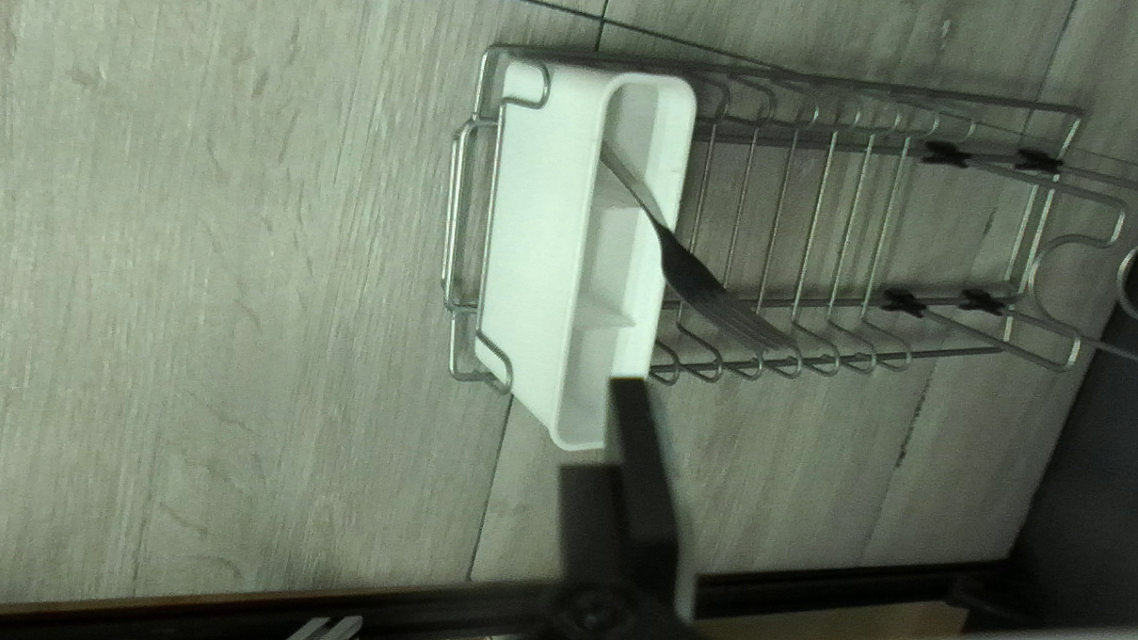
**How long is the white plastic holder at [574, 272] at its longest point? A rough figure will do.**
15 centimeters

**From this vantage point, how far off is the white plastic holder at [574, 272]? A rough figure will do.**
40 centimeters

